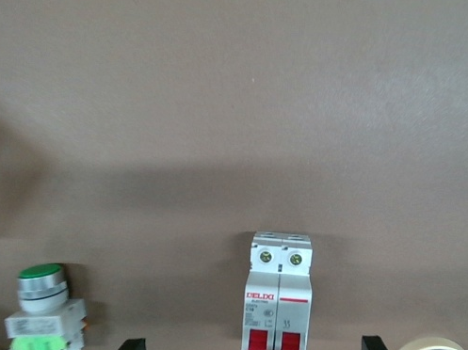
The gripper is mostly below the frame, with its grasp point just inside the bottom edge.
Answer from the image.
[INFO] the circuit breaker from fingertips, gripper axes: right 1 cm, up 1 cm, forward 4 cm
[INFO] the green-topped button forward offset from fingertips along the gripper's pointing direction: 8 cm
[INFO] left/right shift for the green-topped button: left 15 cm
